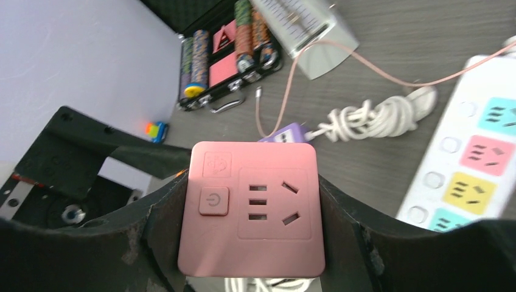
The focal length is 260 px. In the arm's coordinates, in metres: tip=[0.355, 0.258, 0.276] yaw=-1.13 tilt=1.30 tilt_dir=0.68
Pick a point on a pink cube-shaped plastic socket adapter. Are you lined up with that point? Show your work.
Pink cube-shaped plastic socket adapter: pixel (251, 231)
Going straight down, the gripper lands at: (254, 176)
Error right in the image ≈ 0.021 m
Error up in the image ≈ -0.030 m
Image right, in the arm's axes = (cos(yaw), sin(yaw)) = (cos(-1.13), sin(-1.13)) = (0.427, -0.904)
Image up, in the arm's axes = (-sin(yaw), cos(yaw)) = (0.904, 0.427)
Move = error right × image right + error up × image up = 0.021 × (0.427, -0.904) + (-0.030) × (0.904, 0.427) = (-0.018, -0.032) m
Goal = tip + move = (0.355, 0.258) + (-0.018, -0.032) = (0.337, 0.226) m
Distance to move = √((-0.018)² + (-0.032)²) = 0.037 m
Lined up (within 0.02 m)? 0.037 ≥ 0.02, so no
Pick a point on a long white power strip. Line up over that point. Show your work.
Long white power strip: pixel (461, 188)
Going straight down, the gripper lands at: (254, 176)
Error right in the image ≈ 0.082 m
Error up in the image ≈ 0.015 m (as if seen from straight overhead; perspective puts the point's pixel below the landing spot)
Image right, in the arm's axes = (cos(yaw), sin(yaw)) = (cos(-1.13), sin(-1.13)) = (0.427, -0.904)
Image up, in the arm's axes = (-sin(yaw), cos(yaw)) = (0.904, 0.427)
Move = error right × image right + error up × image up = 0.082 × (0.427, -0.904) + 0.015 × (0.904, 0.427) = (0.049, -0.068) m
Goal = tip + move = (0.355, 0.258) + (0.049, -0.068) = (0.404, 0.190) m
Distance to move = √(0.049² + (-0.068)²) = 0.084 m
Already lined up (within 0.02 m)? 0.084 ≥ 0.02, so no
